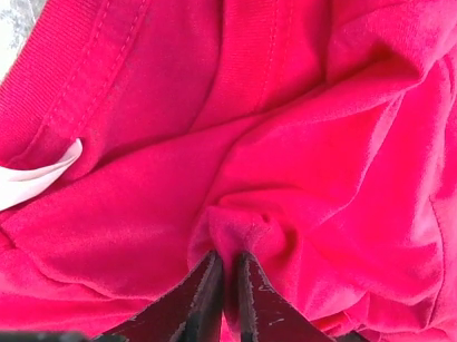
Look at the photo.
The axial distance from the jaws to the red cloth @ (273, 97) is 1.8 inches.
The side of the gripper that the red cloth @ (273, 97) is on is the right.
